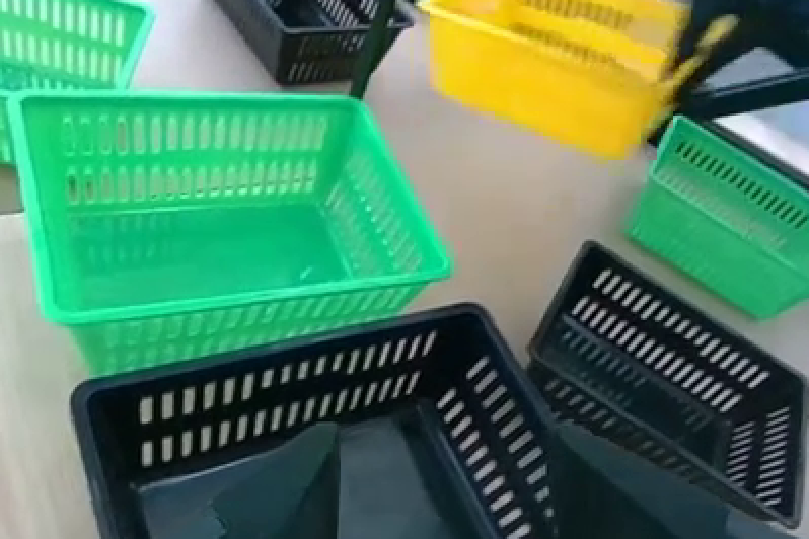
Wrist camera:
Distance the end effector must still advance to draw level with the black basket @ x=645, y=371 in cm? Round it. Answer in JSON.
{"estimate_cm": 29}
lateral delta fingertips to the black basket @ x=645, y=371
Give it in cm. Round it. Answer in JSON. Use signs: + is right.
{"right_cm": 15}
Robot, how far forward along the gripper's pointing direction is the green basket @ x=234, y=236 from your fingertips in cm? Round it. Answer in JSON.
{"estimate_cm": 23}
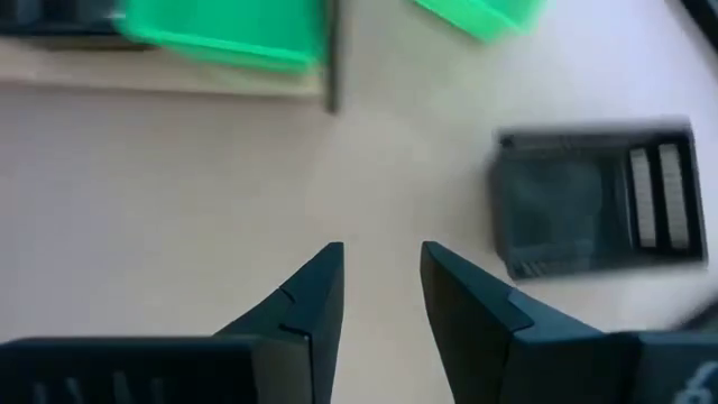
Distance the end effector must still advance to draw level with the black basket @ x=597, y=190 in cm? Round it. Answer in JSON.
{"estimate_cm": 21}
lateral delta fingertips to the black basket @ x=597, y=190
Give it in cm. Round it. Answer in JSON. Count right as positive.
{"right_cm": 21}
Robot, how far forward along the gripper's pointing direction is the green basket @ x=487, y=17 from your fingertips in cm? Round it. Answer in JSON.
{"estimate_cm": 23}
